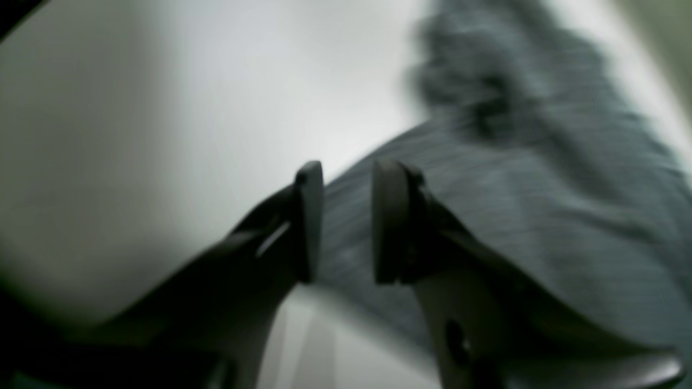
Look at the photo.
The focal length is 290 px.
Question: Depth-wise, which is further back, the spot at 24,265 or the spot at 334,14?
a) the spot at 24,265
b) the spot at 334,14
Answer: b

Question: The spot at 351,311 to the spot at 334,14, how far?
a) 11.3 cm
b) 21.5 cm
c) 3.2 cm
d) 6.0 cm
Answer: b

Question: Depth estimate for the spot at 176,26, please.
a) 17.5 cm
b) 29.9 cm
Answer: a

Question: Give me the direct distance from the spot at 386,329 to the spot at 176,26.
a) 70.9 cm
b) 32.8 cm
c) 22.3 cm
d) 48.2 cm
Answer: c

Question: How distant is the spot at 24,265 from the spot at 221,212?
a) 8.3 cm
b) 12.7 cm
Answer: a

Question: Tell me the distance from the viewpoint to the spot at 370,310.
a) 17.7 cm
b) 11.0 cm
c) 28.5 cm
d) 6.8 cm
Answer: a

